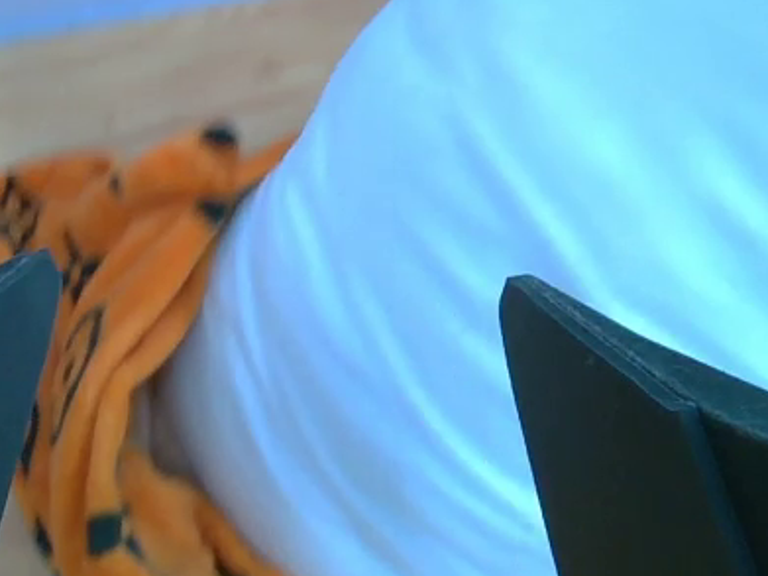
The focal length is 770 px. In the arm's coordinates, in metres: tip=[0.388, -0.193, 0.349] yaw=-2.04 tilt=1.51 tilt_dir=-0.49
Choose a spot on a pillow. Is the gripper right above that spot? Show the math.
Pillow: pixel (623, 99)
Going straight down, the gripper lands at: (155, 543)
Gap right in the picture ~ 0.109 m
Gap up in the picture ~ 0.086 m
Picture right, in the arm's axes = (cos(yaw), sin(yaw)) = (cos(-2.04), sin(-2.04)) = (-0.452, -0.892)
Picture up, in the arm's axes = (-sin(yaw), cos(yaw)) = (0.892, -0.452)
Move = gap right * picture right + gap up * picture up = 0.109 * (-0.452, -0.892) + 0.086 * (0.892, -0.452) = (0.027, -0.136) m
New position = tip + move = (0.388, -0.193) + (0.027, -0.136) = (0.415, -0.329) m
Length of the move = sqrt(0.027**2 + (-0.136)**2) = 0.139 m
Lined up (within 0.02 m)? 0.139 >= 0.02, so no
